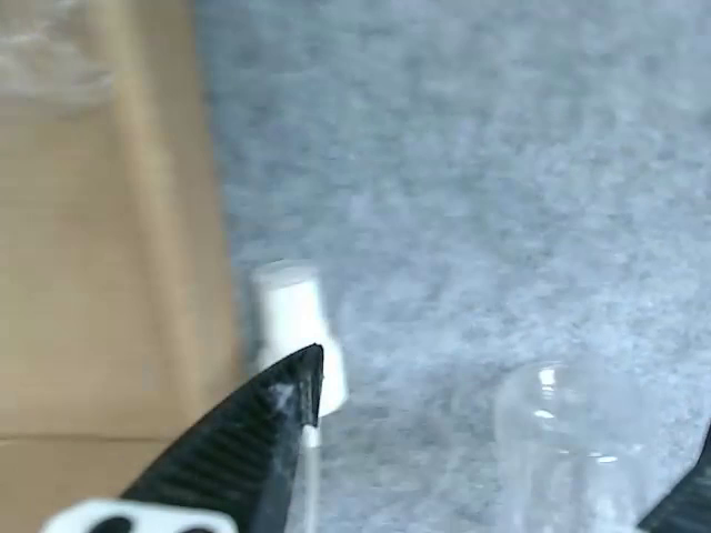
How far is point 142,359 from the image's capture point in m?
0.154

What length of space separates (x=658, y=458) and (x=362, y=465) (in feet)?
0.316

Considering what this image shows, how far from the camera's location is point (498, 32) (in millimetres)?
119

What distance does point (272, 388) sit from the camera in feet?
0.344

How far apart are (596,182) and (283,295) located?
3.51 inches

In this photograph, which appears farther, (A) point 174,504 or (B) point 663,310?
(B) point 663,310

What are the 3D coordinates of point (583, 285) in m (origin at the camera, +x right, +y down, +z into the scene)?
(0.061, 0.005, 0.142)

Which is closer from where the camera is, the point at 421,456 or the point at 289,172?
the point at 289,172

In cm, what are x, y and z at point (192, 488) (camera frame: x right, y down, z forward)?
(-2.9, 3.6, 8.2)

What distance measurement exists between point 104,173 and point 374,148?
72 millimetres

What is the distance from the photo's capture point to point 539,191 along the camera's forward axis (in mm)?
132

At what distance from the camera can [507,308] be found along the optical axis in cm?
14.5

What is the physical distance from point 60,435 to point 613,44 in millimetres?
197

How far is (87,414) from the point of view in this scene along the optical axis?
161 millimetres

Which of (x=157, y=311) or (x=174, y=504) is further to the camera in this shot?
(x=157, y=311)

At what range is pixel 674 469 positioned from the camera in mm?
165

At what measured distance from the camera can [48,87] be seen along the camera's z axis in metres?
0.126

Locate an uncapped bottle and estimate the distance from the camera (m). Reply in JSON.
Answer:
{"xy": [561, 439], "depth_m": 0.162}
